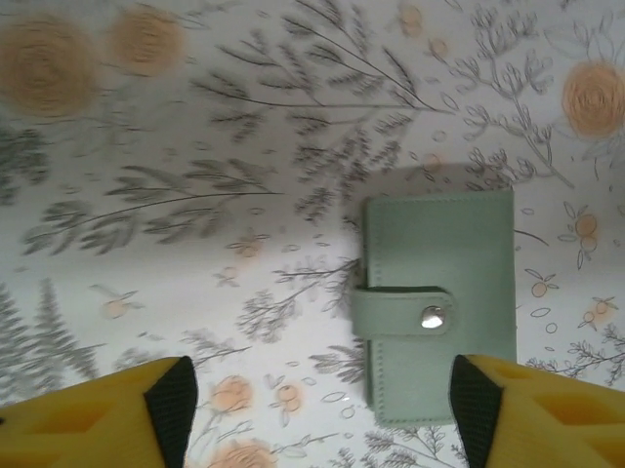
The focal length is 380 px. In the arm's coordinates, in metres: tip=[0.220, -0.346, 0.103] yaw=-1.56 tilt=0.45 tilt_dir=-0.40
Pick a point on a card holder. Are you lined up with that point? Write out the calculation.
Card holder: pixel (439, 312)
Going straight down, the gripper lands at: (286, 301)
Offset right in the image ≈ 0.063 m
Offset up in the image ≈ -0.003 m
Image right, in the arm's axes = (cos(yaw), sin(yaw)) = (cos(-1.56), sin(-1.56)) = (0.011, -1.000)
Image up, in the arm's axes = (-sin(yaw), cos(yaw)) = (1.000, 0.011)
Move = offset right × image right + offset up × image up = 0.063 × (0.011, -1.000) + (-0.003) × (1.000, 0.011) = (-0.002, -0.063) m
New position = tip + move = (0.220, -0.346) + (-0.002, -0.063) = (0.218, -0.409) m
Length of the move = √((-0.002)² + (-0.063)²) = 0.063 m
Lined up (within 0.02 m)? 0.063 ≥ 0.02, so no
